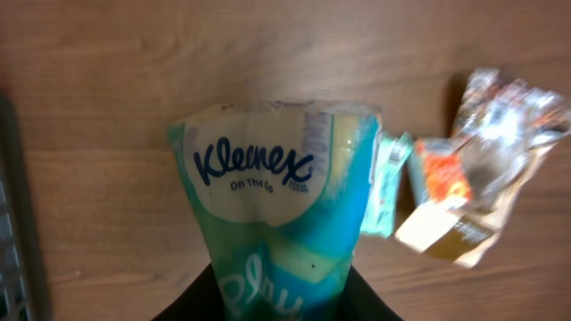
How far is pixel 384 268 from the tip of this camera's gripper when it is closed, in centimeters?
33.7

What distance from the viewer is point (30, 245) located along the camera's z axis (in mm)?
356

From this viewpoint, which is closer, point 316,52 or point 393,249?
point 316,52

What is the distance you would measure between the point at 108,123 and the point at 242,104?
155 millimetres

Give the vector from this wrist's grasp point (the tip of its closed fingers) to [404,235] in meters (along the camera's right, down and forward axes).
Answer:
(0.138, 0.053, 0.239)

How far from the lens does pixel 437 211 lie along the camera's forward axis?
12.44 inches

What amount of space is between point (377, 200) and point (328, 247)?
28.7 cm

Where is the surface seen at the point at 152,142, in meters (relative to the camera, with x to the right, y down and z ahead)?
(-0.156, -0.022, 0.336)

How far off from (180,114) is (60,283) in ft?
0.901

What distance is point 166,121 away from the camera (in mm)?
331

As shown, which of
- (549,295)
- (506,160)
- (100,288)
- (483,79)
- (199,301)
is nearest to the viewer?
(199,301)

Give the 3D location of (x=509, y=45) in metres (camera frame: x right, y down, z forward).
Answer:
(0.257, -0.134, 0.330)

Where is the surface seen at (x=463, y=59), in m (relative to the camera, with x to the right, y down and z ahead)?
(0.204, -0.118, 0.331)

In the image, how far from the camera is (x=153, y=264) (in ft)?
1.212

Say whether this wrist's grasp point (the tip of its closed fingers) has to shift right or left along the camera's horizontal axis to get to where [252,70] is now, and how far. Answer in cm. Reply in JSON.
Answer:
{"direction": "left", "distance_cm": 3.7}

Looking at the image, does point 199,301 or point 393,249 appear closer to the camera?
point 199,301

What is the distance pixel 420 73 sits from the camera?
0.333 m

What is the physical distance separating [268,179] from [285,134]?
0.010m

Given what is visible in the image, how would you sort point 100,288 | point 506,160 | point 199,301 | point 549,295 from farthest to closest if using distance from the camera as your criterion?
1. point 549,295
2. point 100,288
3. point 506,160
4. point 199,301

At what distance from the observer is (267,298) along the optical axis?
0.064m

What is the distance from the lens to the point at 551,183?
14.56 inches

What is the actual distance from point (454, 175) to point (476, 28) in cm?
16.9

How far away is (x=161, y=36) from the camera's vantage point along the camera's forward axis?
0.312 meters

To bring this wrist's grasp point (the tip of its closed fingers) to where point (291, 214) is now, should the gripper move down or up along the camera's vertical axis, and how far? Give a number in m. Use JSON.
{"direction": "up", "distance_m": 0.022}

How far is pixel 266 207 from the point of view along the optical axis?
0.210 feet

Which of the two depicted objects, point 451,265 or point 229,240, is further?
point 451,265

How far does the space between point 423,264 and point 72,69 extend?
0.488m
